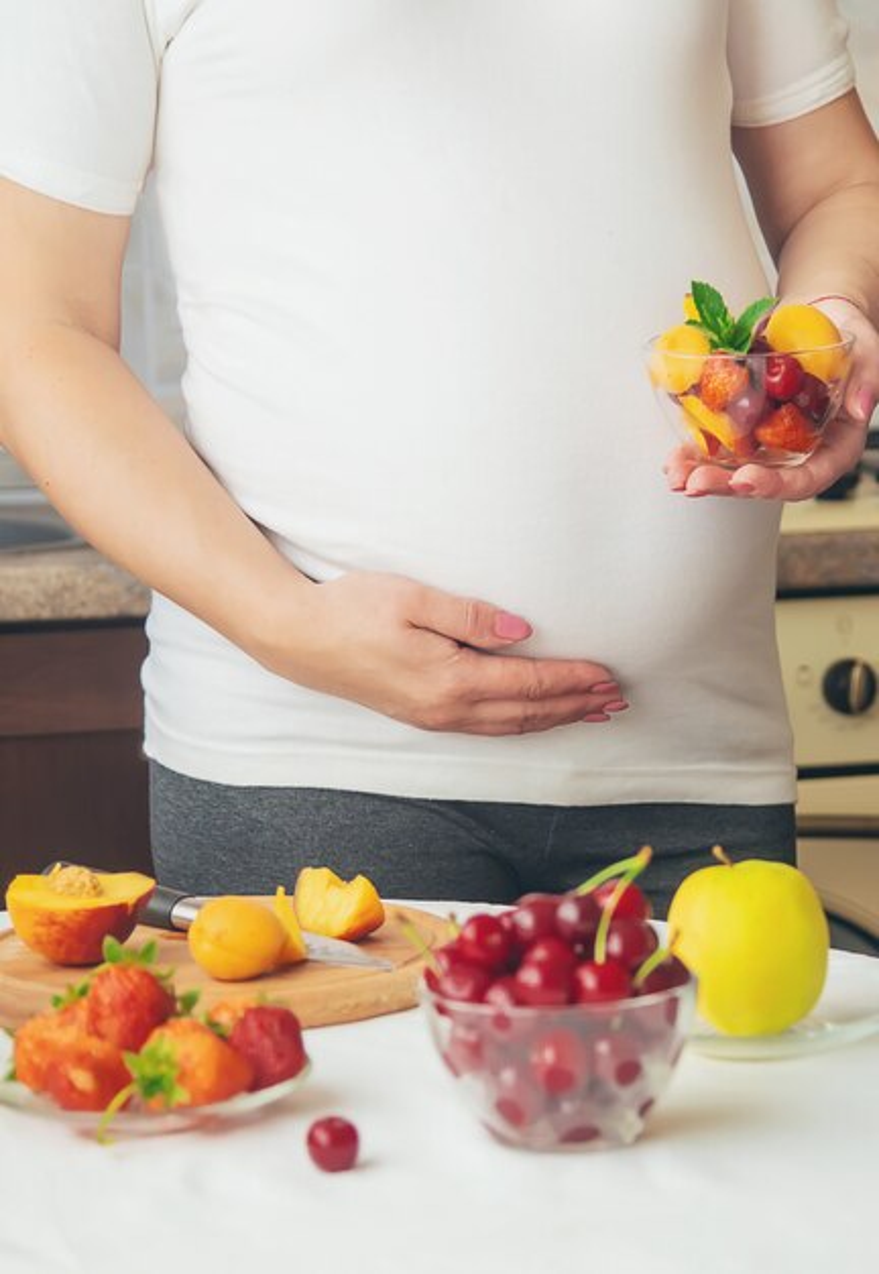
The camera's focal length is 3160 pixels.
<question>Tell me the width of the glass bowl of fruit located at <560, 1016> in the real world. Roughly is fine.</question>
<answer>Something like 11 cm.</answer>
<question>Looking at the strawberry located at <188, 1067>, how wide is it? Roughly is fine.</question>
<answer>Something like 4 cm.</answer>
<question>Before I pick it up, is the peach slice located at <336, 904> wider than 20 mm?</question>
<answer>Yep.</answer>
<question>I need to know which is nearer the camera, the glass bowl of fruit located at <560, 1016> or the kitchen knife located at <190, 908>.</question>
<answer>The glass bowl of fruit, I think.</answer>
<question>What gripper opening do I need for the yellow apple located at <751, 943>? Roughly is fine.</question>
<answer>The yellow apple located at <751, 943>: about 7 cm.</answer>
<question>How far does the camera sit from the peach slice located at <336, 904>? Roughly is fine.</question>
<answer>Roughly 157 cm.</answer>
